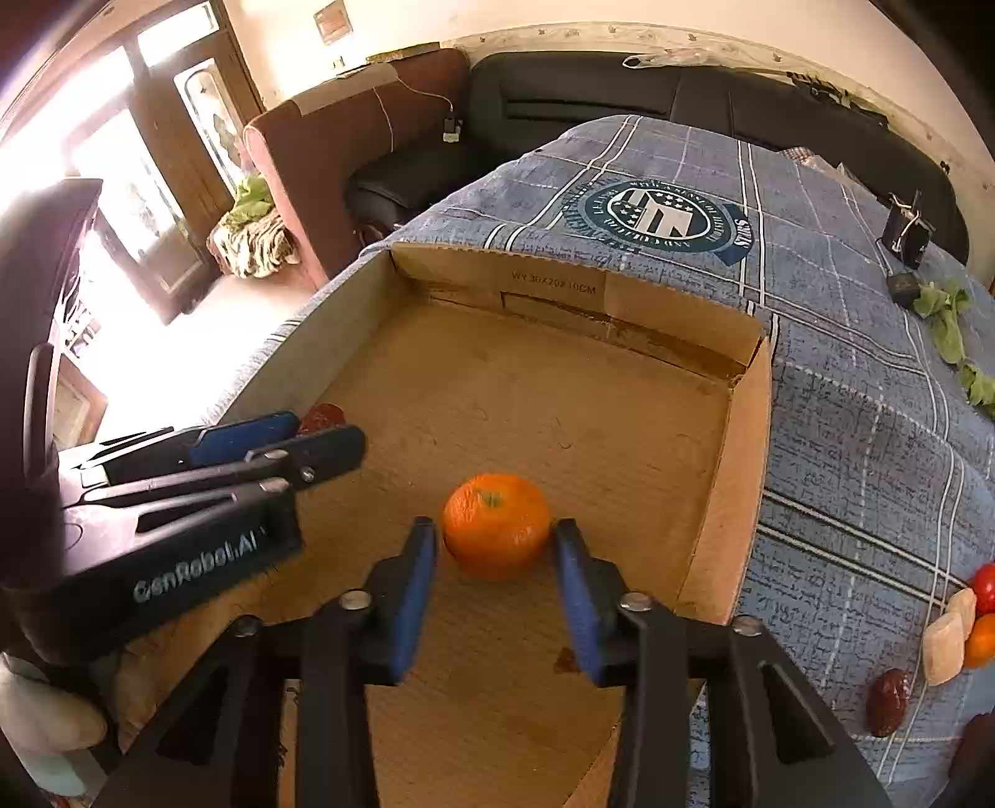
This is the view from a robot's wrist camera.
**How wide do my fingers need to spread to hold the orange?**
3.4 cm

